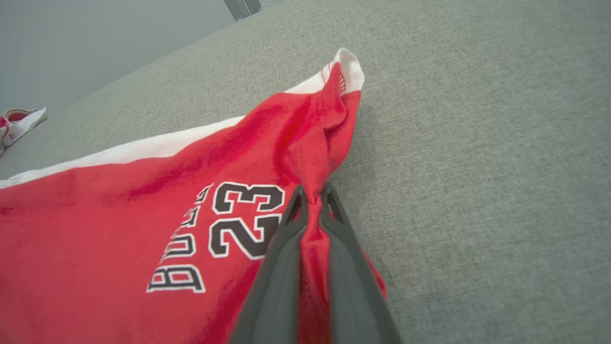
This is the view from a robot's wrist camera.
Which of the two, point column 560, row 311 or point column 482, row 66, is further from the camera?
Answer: point column 482, row 66
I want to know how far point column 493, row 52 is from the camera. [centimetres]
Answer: 14.7 centimeters
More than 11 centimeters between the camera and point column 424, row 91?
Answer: yes
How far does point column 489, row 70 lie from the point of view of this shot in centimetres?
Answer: 14.2 centimeters
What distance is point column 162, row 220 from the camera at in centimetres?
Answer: 13.4 centimeters
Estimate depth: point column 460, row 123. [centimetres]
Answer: 13.2 centimeters
